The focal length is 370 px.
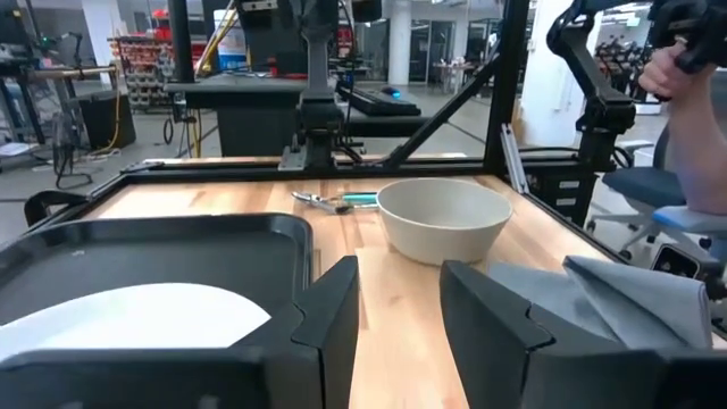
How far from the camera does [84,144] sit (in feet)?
10.228

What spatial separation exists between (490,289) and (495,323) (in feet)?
0.050

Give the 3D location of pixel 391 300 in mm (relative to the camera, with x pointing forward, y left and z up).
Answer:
(387, -26, -97)

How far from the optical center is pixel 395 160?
0.717 m

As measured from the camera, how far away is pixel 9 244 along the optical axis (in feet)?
1.374

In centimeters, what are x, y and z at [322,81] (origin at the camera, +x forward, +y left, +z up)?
(65.9, 8.0, 22.7)

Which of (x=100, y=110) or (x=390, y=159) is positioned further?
(x=100, y=110)

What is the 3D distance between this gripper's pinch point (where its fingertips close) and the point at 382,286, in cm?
30.7

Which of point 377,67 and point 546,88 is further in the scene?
point 377,67

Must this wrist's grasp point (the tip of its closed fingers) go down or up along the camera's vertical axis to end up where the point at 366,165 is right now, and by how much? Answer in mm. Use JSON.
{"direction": "up", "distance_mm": 102}

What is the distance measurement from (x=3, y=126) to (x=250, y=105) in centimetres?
370.1

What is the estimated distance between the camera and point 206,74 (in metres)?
1.117

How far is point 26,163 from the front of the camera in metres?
2.935

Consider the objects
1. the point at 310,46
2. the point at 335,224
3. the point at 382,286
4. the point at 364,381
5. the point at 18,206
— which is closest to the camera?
the point at 364,381

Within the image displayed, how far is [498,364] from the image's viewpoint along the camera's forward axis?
69 mm

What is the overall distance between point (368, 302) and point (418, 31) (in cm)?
440.8

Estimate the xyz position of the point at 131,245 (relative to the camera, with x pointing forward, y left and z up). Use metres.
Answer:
(0.461, 0.298, -0.048)

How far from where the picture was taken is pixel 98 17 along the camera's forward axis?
4.188 metres

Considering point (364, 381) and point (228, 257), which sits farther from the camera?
point (228, 257)

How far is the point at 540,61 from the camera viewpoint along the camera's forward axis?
3.352 meters

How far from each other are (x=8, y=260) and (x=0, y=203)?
2.688 meters

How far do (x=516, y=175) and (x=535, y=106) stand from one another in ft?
10.667

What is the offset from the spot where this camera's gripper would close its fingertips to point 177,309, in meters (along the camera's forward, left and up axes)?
(0.198, 0.169, -0.066)

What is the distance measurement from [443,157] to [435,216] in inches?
11.56

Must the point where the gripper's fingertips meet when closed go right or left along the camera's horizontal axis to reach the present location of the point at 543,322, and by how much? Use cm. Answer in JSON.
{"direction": "right", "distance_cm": 2.2}

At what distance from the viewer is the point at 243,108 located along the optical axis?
926 mm

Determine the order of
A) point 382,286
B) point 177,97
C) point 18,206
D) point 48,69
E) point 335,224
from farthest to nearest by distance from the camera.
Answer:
point 48,69, point 18,206, point 177,97, point 335,224, point 382,286
